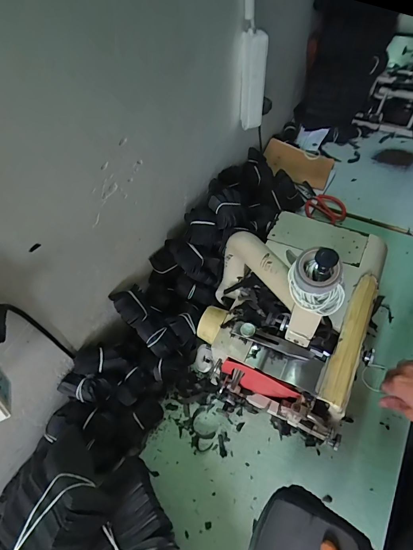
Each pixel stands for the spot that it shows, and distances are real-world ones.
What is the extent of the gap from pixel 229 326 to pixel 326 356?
157 millimetres

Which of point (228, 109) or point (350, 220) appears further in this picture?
point (350, 220)

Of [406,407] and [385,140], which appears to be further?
[385,140]

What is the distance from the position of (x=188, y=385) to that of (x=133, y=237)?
30.3 centimetres

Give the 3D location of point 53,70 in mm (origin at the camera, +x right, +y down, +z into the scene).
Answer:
(-253, -338, 519)

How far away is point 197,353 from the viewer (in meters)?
0.638

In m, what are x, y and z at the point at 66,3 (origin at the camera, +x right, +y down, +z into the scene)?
(-0.204, -0.395, 0.457)

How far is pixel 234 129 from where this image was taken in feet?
2.368

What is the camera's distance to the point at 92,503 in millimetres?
394

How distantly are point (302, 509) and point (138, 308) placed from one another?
1.241 ft

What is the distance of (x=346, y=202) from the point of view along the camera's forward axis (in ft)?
2.704

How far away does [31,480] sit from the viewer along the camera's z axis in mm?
414

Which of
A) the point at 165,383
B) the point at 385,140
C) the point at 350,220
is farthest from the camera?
the point at 385,140

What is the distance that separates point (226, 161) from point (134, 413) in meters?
0.587

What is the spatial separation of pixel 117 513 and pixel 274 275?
0.402 meters

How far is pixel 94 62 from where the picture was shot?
0.501 metres

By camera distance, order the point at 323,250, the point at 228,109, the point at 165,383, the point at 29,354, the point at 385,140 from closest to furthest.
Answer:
1. the point at 323,250
2. the point at 29,354
3. the point at 165,383
4. the point at 228,109
5. the point at 385,140

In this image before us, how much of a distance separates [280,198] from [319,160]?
0.678 feet

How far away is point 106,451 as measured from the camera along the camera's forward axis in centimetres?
52.7

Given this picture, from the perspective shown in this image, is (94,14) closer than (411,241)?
Yes

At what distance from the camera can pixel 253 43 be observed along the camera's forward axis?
569 millimetres

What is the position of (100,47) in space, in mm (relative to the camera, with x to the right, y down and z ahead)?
(-165, -354, 488)

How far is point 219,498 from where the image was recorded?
50.3cm
